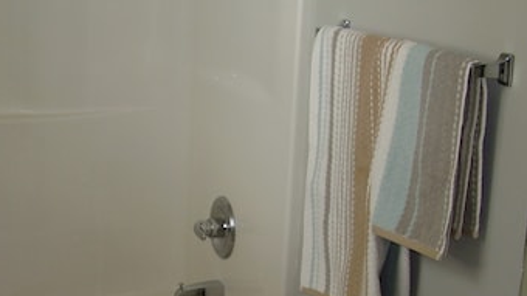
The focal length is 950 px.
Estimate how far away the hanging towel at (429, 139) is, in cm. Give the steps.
Edge pixels: (446, 47), (423, 255)
True size ≈ 36.8 cm
Apparent size = √((446 − 423)² + (255 − 47)²) = 209 px
Distance = focal length × true size ÷ apparent size = 950 × 36.8 ÷ 209 = 167.3 cm
